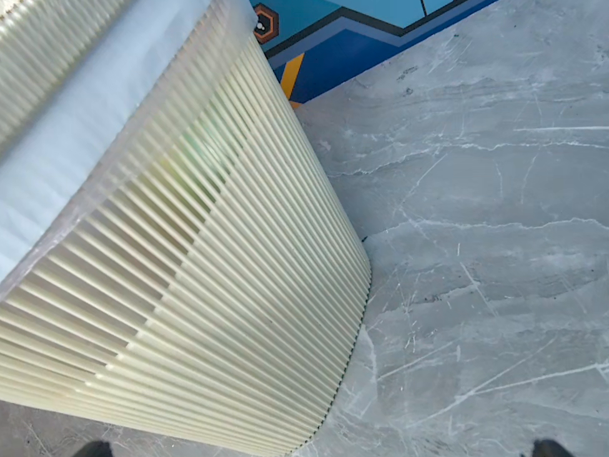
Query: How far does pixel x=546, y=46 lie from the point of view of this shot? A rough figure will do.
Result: 423 millimeters
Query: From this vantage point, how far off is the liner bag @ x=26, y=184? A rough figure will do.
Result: 136 millimeters
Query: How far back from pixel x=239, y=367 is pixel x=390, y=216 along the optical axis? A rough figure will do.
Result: 167 millimeters
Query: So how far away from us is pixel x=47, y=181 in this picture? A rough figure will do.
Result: 141 millimeters
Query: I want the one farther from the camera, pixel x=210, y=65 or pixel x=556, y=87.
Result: Pixel x=556, y=87
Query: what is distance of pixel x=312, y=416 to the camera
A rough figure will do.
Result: 317 millimeters
